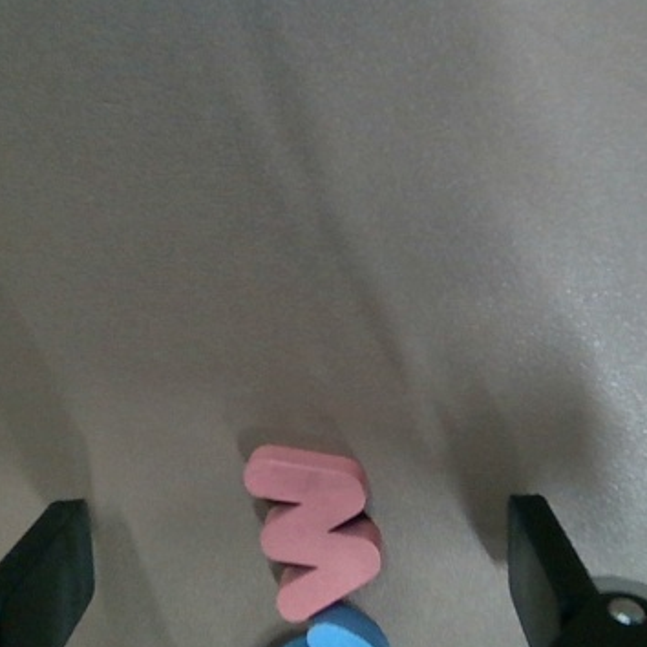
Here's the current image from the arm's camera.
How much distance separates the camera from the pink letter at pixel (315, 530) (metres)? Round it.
Its depth is about 0.14 metres.
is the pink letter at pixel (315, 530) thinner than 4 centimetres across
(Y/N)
Y
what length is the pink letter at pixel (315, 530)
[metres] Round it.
It's 0.03 metres long.
